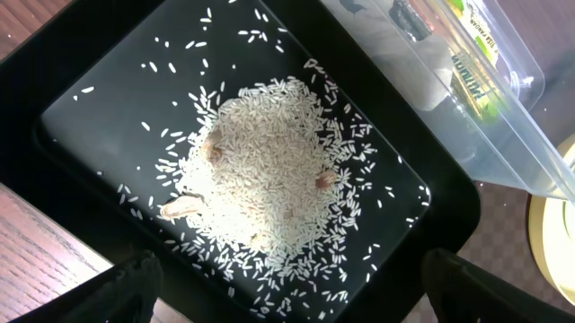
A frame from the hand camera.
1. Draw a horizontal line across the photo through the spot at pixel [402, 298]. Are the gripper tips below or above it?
Above
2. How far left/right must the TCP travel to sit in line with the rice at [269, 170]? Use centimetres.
left 1.4
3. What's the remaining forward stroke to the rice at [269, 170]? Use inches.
4.5
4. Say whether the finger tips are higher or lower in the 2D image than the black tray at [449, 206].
Lower
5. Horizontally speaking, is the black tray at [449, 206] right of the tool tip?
Yes
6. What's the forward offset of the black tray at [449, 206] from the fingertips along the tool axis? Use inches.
4.9
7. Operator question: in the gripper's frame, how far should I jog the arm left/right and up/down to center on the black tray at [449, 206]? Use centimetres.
right 12.9; down 6.3
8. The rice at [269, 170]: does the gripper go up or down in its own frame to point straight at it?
down
